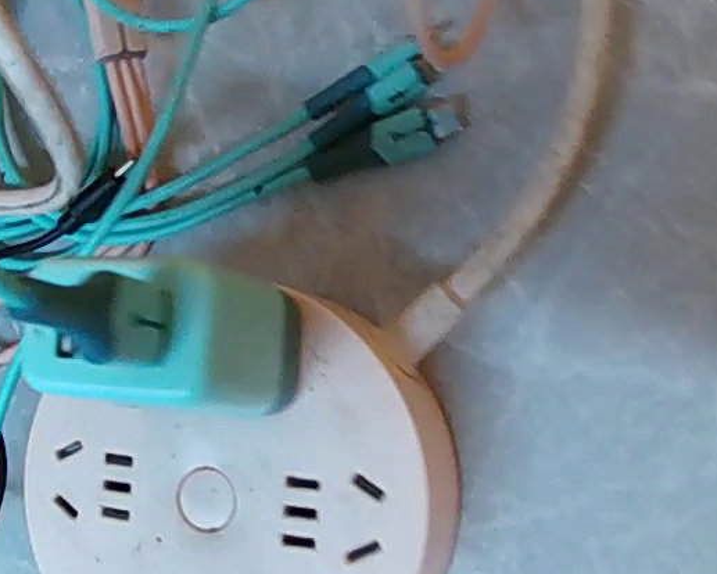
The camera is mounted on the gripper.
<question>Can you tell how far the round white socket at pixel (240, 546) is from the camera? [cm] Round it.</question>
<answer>19 centimetres, roughly.</answer>
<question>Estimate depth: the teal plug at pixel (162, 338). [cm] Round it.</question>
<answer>16 centimetres or so.</answer>
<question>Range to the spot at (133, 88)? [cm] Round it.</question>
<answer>I'd say 24 centimetres.</answer>
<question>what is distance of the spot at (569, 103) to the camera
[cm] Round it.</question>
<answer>22 centimetres from the camera.</answer>
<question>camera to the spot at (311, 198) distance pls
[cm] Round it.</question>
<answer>Depth: 23 centimetres.</answer>
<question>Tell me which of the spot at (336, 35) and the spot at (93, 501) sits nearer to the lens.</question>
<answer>The spot at (93, 501), by the look of it.</answer>
